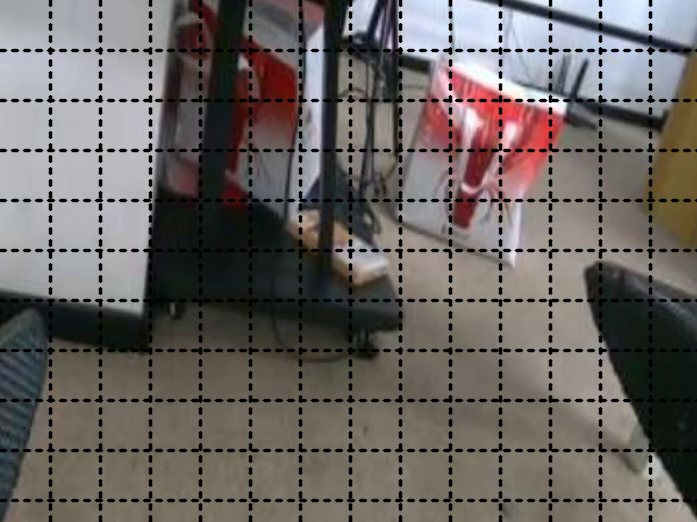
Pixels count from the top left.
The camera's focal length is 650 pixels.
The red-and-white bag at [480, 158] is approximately 0.27 m in width.
